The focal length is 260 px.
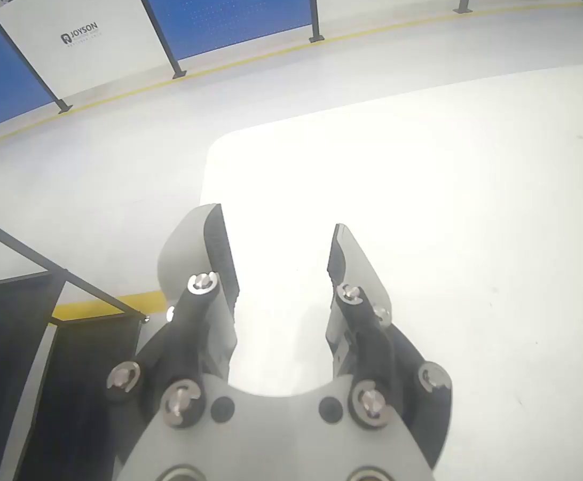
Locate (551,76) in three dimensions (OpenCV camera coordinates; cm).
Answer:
(44.1, -27.6, 39.4)

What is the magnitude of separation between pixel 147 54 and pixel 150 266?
98.57 inches

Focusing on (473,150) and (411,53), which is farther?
(411,53)

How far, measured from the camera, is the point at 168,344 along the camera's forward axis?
7.5 centimetres

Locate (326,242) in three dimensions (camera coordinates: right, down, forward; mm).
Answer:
(39, 2, 291)

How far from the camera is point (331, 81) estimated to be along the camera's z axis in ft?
6.470

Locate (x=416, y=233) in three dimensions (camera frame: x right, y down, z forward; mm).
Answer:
(134, -8, 277)

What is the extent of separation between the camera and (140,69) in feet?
8.300

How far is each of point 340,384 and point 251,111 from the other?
7.062ft

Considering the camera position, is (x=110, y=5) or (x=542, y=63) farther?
(x=110, y=5)

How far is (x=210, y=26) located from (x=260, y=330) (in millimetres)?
3089

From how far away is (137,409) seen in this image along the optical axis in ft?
0.208

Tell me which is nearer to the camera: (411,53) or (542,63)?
(542,63)

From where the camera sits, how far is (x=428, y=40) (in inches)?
82.86

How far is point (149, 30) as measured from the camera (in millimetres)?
2255

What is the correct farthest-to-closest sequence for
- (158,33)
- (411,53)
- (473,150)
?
(158,33) > (411,53) > (473,150)

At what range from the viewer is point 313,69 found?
84.36 inches

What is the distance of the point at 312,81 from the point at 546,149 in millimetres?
2092

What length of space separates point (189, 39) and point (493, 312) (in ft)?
10.608

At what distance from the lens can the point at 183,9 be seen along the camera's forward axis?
7.089 feet

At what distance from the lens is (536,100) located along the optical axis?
365 millimetres

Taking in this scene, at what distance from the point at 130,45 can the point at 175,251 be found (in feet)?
11.049

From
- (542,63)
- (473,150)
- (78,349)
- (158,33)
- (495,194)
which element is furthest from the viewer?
(158,33)
